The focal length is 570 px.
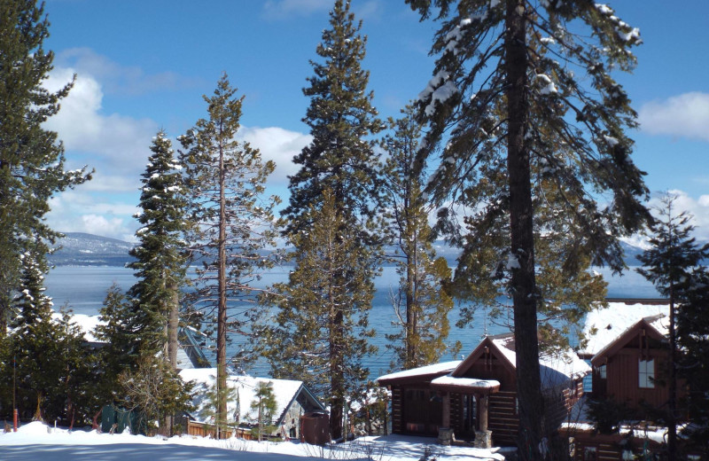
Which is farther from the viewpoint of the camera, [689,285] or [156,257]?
[156,257]

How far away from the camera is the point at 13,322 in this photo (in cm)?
2741

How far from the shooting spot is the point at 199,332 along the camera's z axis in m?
24.3

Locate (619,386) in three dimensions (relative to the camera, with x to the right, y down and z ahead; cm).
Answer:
(898, 526, 1927)

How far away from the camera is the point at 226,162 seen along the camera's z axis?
25.5 meters

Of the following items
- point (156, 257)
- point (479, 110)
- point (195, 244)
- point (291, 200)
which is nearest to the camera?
point (479, 110)

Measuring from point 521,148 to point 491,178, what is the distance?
260 cm

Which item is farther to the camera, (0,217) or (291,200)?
(291,200)

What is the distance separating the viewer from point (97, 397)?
2069cm

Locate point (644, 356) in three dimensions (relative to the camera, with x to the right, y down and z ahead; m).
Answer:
(9.54, 4.15, 18.72)

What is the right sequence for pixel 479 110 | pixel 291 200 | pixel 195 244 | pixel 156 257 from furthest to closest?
pixel 291 200 → pixel 195 244 → pixel 156 257 → pixel 479 110

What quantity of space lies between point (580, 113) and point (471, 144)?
1880mm

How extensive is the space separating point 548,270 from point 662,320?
4.18 metres

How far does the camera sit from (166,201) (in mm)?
21250

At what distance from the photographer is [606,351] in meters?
19.2

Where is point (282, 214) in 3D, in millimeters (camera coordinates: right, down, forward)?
(-3981, -855, 31391)

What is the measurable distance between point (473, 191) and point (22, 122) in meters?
19.0

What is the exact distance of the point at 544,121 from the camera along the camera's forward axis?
1073cm

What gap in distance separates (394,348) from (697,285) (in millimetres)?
21444

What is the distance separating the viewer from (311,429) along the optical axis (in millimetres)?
24703

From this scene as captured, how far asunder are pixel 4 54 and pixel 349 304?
57.5 ft

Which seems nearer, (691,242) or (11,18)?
(691,242)

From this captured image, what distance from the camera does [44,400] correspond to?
2227 centimetres
